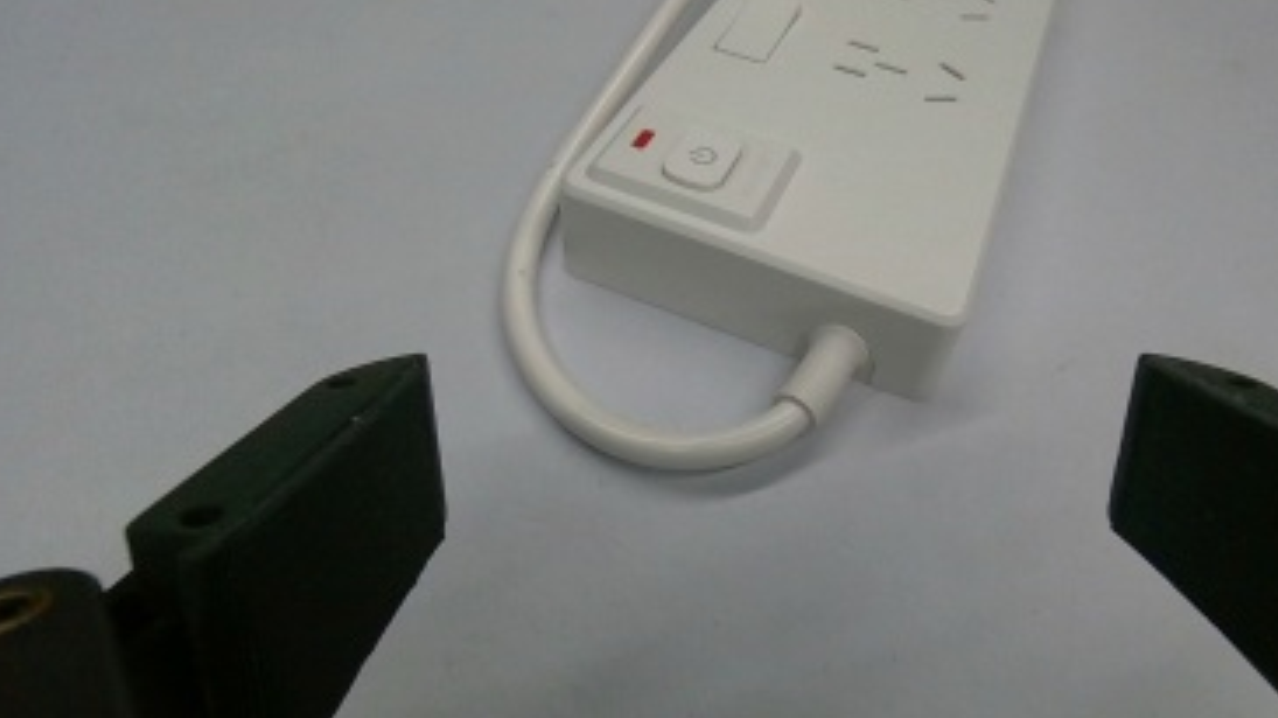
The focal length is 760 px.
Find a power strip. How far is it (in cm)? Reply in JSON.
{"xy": [782, 187], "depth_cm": 15.9}
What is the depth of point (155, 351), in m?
0.152
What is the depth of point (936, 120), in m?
0.179
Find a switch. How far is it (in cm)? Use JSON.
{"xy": [705, 155], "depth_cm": 16.0}
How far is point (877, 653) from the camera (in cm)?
12.9
